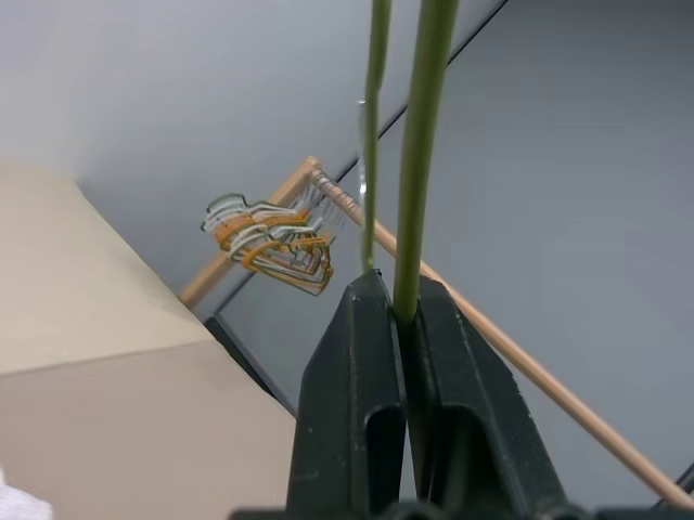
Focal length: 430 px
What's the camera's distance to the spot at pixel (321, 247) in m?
0.707

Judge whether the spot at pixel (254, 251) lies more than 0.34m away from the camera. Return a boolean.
True

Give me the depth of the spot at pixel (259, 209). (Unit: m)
0.685

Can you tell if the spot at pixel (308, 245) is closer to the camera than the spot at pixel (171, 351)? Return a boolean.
False

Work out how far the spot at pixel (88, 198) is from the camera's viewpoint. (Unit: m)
0.734

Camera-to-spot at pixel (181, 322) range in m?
0.674

